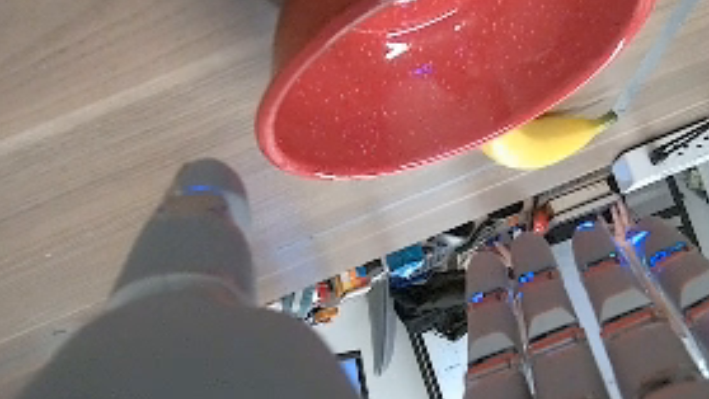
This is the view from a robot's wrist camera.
Question: Distance from camera to the spot at (339,229) minus distance to the spot at (115,143): what is it? (Unit: millimeters) No need to be exact.
Answer: roughly 310 mm

Question: Is the banana at (555,141) nearer to the camera than the spot at (110,92), or the other way round?
Answer: the spot at (110,92)

Question: Could you estimate how far the bowl at (451,19) is from the camera? (Unit: millimeters) No need to be exact.
Answer: roughly 282 mm

Question: From where this photo was taken, how far away is the spot at (372,250)? (Unit: millimeters) No need to be exact.
Answer: roughly 804 mm

Question: Need depth of the spot at (560,166) from the camera. (Unit: millimeters) No need to be exact.
Answer: roughly 699 mm

Question: Need the farther of the spot at (695,186) and the spot at (595,153) from the camera.
Answer: the spot at (695,186)

